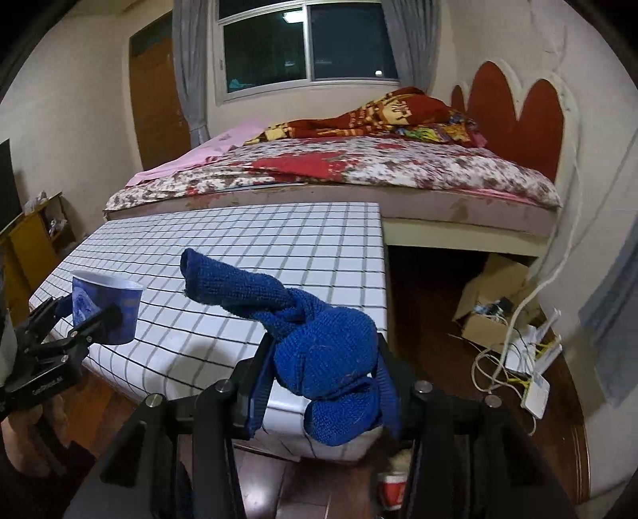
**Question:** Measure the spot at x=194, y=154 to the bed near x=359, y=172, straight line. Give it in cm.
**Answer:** 108.3 cm

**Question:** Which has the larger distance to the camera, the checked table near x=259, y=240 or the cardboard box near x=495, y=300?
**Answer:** the cardboard box

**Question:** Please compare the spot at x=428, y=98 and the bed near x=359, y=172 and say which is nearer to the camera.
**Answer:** the bed near x=359, y=172

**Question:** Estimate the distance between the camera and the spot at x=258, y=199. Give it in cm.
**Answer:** 70.4 cm

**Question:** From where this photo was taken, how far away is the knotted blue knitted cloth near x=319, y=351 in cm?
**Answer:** 9.2 cm

